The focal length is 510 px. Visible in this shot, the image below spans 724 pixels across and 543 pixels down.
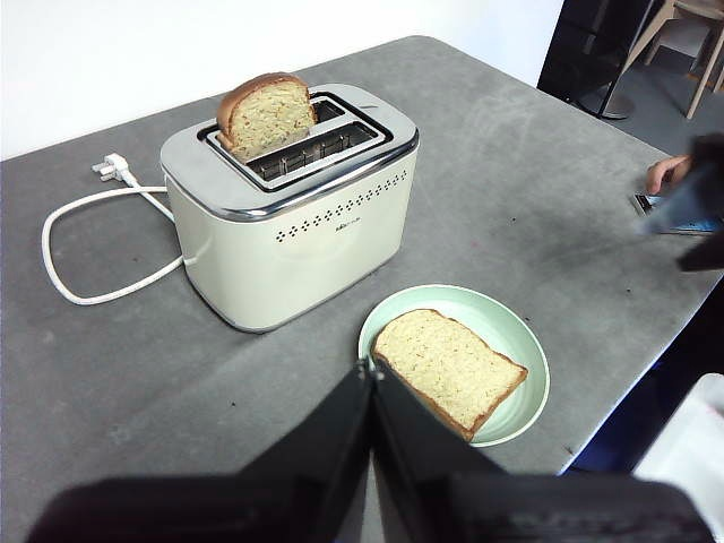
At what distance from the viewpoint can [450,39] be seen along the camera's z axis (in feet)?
4.221

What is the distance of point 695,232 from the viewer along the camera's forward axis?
75.4 centimetres

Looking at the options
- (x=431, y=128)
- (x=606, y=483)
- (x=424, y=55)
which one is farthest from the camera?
(x=424, y=55)

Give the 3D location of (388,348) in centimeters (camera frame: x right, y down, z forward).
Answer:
(1.9, 8.1, 53.8)

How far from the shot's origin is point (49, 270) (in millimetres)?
581

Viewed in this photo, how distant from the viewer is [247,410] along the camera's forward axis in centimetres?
50.1

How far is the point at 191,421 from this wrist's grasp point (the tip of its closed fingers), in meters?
0.410

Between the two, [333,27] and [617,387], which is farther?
[333,27]

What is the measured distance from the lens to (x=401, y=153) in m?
0.510

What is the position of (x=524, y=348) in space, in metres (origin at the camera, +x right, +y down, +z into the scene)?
(0.171, 0.086, 0.573)

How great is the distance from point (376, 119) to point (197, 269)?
24.6cm

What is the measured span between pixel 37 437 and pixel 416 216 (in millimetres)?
503

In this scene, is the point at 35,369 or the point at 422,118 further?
the point at 422,118

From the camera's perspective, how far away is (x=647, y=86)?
2.970 meters

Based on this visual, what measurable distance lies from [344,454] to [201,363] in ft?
1.576

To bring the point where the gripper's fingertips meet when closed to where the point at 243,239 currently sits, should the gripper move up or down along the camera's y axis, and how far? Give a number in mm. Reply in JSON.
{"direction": "up", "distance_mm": 55}

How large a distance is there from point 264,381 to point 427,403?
0.166m

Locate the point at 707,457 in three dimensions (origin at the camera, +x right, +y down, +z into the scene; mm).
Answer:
(331, 182, 505)

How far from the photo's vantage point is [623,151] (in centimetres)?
89.3

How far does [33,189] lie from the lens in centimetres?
69.1

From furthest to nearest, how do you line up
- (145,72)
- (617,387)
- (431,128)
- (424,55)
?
(424,55) → (431,128) → (145,72) → (617,387)

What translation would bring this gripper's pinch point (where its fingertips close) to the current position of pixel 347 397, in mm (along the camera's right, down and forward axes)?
(-5, -1, -26)

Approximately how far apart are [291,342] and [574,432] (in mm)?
305

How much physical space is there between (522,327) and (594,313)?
113mm

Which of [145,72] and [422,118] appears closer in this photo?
[145,72]

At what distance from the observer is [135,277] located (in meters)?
0.603

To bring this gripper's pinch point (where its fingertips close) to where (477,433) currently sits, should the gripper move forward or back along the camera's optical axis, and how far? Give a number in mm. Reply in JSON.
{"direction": "forward", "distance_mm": 361}
